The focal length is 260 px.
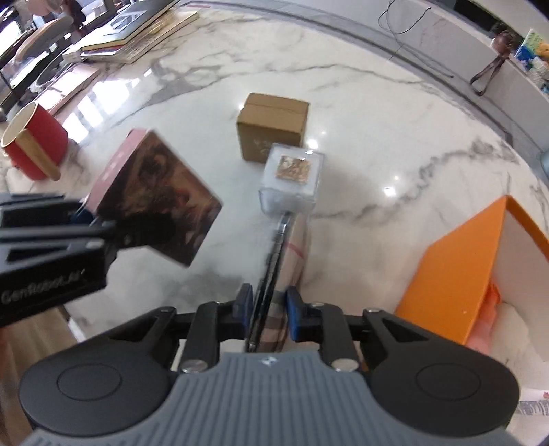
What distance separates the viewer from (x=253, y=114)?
21.1cm

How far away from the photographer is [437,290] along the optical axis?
0.15m

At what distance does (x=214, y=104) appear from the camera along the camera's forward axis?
295mm

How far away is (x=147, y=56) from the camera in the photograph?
0.36 meters

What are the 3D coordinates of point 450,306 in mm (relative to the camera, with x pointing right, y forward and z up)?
(108, 123, -46)

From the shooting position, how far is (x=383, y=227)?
0.24 metres

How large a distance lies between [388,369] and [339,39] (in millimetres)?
504

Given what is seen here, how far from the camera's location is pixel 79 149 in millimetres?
281

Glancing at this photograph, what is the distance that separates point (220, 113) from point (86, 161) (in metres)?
0.19

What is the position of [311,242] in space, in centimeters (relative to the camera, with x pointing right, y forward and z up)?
(3.6, 23.1, -1.0)

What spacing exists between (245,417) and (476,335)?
223 millimetres

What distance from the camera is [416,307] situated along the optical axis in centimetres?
16.9

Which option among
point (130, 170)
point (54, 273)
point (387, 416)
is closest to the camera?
point (387, 416)

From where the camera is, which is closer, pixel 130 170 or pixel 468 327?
pixel 468 327

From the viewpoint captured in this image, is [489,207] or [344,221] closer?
[489,207]

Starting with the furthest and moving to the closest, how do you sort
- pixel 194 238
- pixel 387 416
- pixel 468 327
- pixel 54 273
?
1. pixel 194 238
2. pixel 468 327
3. pixel 54 273
4. pixel 387 416

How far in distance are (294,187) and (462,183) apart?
0.763 feet

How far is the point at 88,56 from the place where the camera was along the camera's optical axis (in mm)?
333

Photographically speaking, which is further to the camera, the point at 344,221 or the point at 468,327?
the point at 344,221

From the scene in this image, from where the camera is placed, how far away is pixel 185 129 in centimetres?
28.1

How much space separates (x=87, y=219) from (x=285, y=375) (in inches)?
5.54

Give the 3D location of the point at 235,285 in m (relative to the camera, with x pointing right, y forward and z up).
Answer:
(-0.031, 0.219, -0.047)

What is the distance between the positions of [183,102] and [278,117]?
17.0 centimetres
